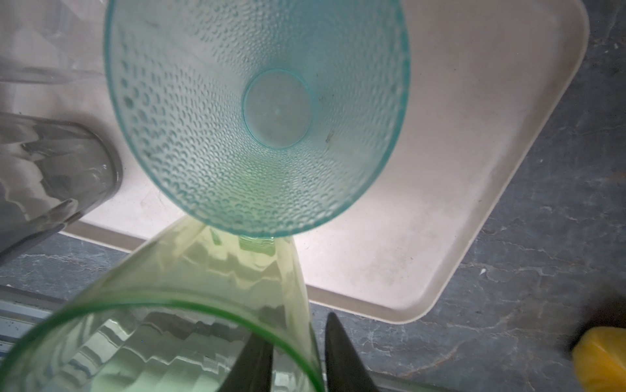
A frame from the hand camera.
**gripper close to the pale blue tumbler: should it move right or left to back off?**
Right

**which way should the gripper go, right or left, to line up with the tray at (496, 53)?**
Right

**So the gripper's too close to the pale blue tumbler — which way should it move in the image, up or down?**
Down

